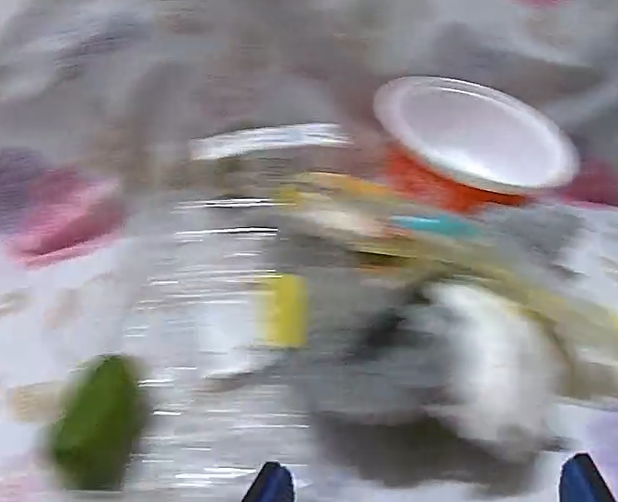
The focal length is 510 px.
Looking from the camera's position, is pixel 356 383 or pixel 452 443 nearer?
pixel 356 383

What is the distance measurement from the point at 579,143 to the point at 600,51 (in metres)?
0.097

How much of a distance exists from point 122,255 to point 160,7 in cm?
18.4

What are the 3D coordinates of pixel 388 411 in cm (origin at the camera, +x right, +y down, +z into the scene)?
(2.5, 5.2, 15.9)

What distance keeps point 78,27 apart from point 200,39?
0.320ft

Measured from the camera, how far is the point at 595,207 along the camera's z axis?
44.3cm

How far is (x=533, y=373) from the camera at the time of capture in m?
0.171

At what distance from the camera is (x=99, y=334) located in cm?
28.3

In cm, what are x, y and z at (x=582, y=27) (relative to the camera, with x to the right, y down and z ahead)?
(23.1, -21.6, 38.9)

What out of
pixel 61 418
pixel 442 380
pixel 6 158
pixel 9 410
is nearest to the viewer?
pixel 442 380

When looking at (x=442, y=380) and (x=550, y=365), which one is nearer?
(x=442, y=380)

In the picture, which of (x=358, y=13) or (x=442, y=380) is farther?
(x=358, y=13)

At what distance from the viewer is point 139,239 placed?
1.273 ft

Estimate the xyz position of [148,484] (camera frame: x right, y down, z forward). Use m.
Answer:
(-0.070, 0.090, 0.187)

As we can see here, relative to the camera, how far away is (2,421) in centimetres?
23.0

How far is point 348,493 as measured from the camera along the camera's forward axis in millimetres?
184

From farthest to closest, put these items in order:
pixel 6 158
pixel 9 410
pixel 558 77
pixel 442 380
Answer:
1. pixel 558 77
2. pixel 6 158
3. pixel 9 410
4. pixel 442 380

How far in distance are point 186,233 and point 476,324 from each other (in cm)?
27.1

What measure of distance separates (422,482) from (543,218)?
0.212 meters

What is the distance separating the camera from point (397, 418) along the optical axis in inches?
6.25

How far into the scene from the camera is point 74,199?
15.57 inches

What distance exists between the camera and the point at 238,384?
0.236 metres

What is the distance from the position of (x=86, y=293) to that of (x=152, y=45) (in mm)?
181
